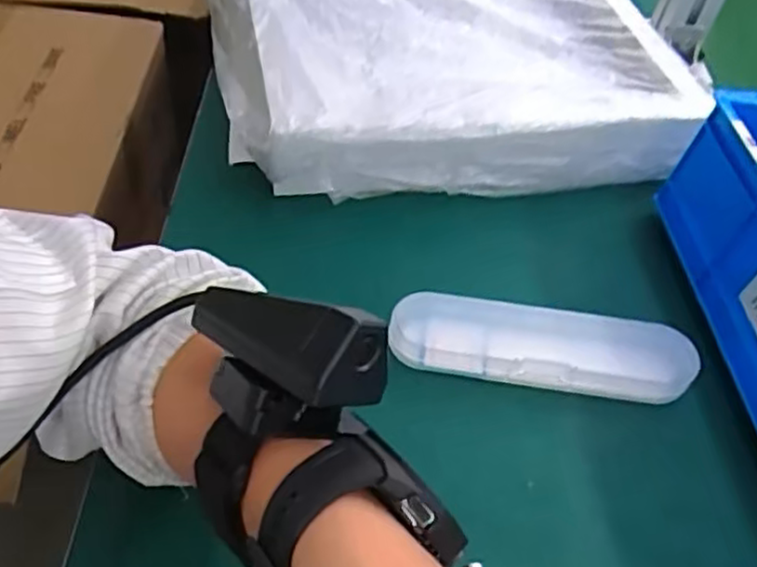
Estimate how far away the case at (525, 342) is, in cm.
42.0
